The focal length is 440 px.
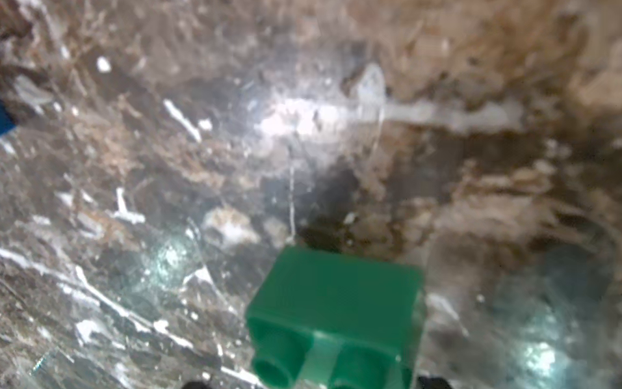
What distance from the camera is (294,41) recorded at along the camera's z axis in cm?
7.3

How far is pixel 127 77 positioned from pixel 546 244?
8.8 cm

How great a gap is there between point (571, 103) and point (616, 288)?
0.034m

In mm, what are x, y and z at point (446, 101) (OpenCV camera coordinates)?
(21, -14, 68)

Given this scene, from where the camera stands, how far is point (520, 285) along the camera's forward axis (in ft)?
0.272

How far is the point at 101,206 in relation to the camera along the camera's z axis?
12.6cm

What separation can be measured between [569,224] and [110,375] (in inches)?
7.55

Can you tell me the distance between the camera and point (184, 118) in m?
0.093

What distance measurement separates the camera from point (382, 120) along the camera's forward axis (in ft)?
0.245

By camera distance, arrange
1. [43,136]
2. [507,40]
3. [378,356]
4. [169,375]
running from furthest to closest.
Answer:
1. [169,375]
2. [43,136]
3. [378,356]
4. [507,40]

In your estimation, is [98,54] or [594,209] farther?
[98,54]

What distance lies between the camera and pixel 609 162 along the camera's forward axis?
0.064 metres

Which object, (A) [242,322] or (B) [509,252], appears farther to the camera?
(A) [242,322]

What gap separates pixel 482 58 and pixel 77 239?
0.131 meters

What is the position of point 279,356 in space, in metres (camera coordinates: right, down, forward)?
(-0.006, 0.028, 0.084)

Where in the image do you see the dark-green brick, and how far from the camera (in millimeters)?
(338, 305), 86 millimeters

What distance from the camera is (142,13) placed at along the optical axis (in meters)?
0.082

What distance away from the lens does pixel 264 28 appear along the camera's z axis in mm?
74
